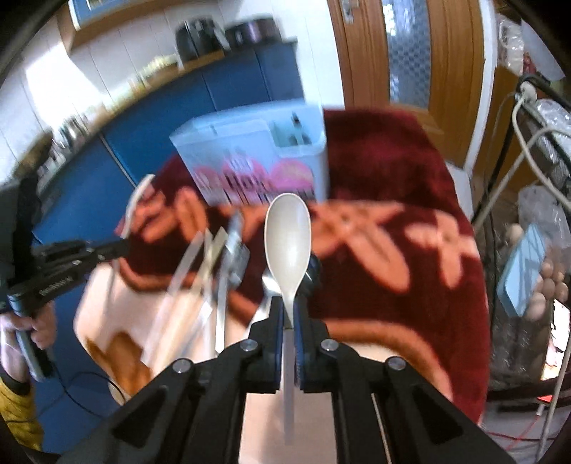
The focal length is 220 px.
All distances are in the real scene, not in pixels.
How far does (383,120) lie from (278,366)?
46.0 centimetres

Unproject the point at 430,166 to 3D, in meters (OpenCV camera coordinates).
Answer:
(0.209, -0.118, 0.250)

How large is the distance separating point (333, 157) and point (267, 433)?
35.3 centimetres

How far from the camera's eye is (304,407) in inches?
5.48

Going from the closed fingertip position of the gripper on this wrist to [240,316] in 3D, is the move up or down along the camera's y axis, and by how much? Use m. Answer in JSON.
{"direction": "down", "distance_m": 0.029}

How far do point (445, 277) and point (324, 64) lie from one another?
1454 mm

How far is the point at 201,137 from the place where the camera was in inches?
8.51

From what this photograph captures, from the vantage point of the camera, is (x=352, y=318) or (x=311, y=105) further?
(x=311, y=105)

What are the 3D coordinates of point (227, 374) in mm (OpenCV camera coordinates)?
(-20, 42, 63)

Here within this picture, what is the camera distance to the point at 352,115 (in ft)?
1.281

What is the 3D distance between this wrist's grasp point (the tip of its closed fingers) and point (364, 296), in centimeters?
8.8

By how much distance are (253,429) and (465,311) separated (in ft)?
0.701

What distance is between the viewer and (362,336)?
0.164 metres

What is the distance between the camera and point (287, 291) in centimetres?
12.2

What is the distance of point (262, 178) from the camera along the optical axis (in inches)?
9.89

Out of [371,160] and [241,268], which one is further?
[371,160]

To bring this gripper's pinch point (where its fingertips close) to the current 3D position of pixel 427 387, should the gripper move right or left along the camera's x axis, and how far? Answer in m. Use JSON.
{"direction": "right", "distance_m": 0.046}

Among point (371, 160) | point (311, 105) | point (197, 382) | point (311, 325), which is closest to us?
point (197, 382)

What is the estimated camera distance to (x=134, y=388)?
16.3 cm

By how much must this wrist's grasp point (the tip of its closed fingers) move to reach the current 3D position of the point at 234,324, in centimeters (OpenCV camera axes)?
(-5.0, 3.7, 6.5)

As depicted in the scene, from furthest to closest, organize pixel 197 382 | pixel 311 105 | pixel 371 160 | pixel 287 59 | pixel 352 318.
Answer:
pixel 287 59 > pixel 371 160 > pixel 311 105 > pixel 352 318 > pixel 197 382

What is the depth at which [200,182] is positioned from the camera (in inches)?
11.27

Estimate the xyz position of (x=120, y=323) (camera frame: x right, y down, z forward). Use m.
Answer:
(-0.226, 0.103, 0.221)

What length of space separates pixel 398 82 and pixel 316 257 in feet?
4.394

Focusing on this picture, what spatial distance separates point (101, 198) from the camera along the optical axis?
1.685 ft

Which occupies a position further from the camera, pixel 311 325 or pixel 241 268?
pixel 241 268

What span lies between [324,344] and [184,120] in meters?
0.896
